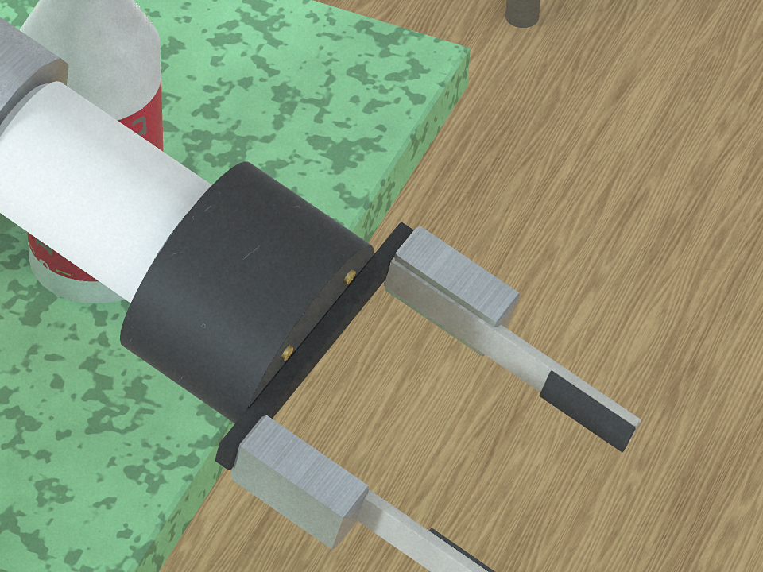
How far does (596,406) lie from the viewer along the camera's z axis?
3.366 ft

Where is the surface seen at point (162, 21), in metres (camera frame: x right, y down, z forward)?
(-0.115, -0.139, 1.740)

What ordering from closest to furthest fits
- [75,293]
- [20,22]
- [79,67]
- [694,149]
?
[79,67] → [75,293] → [20,22] → [694,149]

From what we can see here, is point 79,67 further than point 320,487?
Yes

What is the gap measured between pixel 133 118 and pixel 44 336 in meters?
0.12

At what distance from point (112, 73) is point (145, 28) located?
30 mm

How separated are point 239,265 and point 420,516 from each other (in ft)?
4.48

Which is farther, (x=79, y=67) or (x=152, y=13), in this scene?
(x=152, y=13)

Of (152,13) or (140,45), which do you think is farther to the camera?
(152,13)

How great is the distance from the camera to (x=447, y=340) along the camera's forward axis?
8.124 feet

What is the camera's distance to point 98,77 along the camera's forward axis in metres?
1.49

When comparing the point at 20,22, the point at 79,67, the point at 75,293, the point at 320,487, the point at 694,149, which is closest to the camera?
the point at 320,487

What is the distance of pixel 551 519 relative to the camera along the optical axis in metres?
2.35

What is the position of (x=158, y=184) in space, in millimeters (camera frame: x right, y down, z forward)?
(-69, -31, 1021)

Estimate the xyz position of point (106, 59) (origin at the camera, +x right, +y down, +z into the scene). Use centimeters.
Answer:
(-12.4, -10.2, 149.3)

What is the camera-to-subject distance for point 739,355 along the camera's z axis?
8.114 feet

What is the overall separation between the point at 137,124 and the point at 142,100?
13 mm

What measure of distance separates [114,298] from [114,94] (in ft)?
0.43

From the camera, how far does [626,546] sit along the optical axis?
2.34 m

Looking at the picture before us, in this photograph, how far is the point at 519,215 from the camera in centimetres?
257.4

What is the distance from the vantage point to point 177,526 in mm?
1516

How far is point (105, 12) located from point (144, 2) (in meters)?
0.26

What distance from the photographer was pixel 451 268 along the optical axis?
40.79 inches
